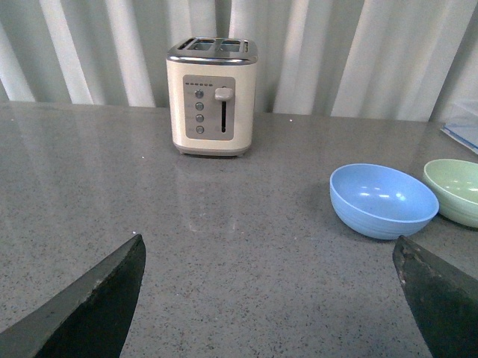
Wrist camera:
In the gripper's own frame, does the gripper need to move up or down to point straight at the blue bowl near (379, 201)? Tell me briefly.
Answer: It's down in the gripper's frame.
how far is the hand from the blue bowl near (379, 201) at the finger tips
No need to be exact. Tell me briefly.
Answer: I'd put it at 38 centimeters.
